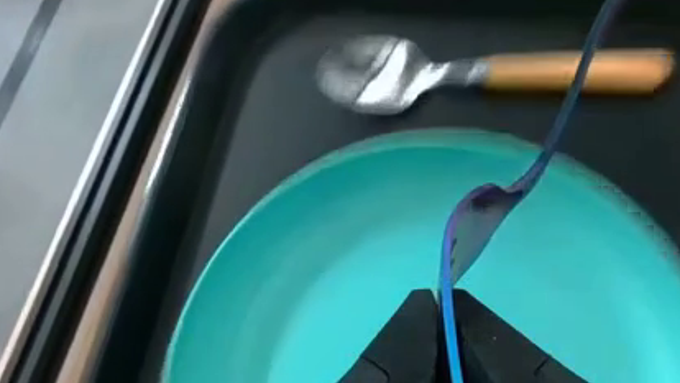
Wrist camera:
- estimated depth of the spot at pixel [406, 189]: 285 millimetres
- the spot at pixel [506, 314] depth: 255 millimetres
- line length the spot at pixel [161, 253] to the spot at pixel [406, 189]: 151 millimetres
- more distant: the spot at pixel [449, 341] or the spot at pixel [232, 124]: The spot at pixel [232, 124]
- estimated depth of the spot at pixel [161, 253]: 324 millimetres
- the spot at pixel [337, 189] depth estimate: 290 millimetres
